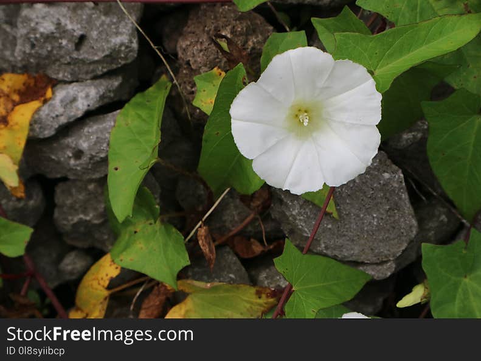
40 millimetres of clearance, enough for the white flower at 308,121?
Nope
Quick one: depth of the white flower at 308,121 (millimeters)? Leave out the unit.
329
